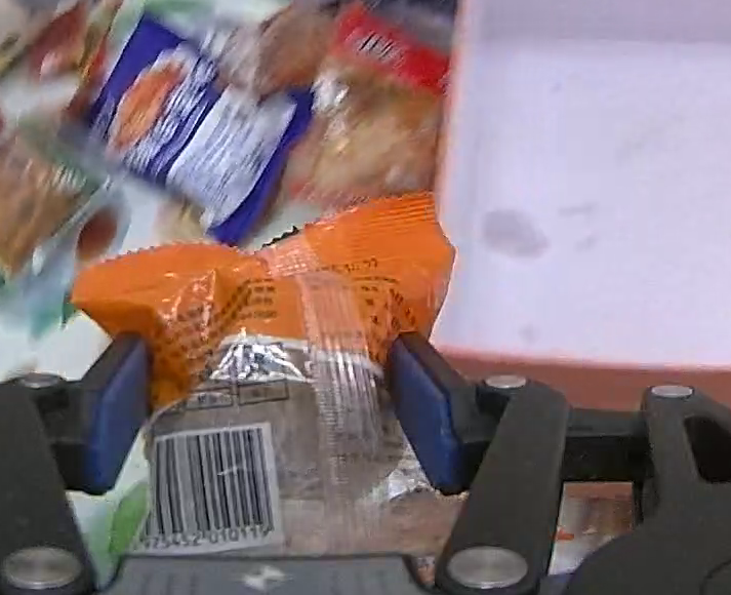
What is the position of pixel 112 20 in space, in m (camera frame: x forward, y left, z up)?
(0.573, 0.208, 0.227)

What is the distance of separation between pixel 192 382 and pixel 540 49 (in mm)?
456

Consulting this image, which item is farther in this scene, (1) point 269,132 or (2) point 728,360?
(1) point 269,132

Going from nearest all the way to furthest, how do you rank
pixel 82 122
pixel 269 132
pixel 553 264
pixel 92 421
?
pixel 92 421
pixel 553 264
pixel 269 132
pixel 82 122

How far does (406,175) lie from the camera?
1.460 ft

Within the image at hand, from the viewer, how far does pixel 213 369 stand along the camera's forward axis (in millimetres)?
130

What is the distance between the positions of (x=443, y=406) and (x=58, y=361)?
0.356 meters

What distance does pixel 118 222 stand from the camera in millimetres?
470

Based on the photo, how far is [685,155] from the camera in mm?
440

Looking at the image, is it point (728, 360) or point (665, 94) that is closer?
point (728, 360)

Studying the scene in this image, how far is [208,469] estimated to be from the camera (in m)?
0.123

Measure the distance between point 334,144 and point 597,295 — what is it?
0.588ft

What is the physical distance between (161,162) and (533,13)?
0.912 feet

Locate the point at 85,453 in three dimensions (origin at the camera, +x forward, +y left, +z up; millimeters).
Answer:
(89, 34, -20)

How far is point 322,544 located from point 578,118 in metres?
0.408

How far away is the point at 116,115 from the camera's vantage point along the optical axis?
1.651ft

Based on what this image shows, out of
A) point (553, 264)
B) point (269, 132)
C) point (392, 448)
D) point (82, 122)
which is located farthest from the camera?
point (82, 122)

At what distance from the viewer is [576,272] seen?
405 mm

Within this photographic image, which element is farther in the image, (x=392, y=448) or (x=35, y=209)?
(x=35, y=209)

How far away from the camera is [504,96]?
1.608 ft

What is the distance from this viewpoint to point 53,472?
73 mm

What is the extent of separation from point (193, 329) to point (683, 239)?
348 mm

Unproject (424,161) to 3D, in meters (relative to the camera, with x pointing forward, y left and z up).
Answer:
(0.453, -0.036, 0.081)
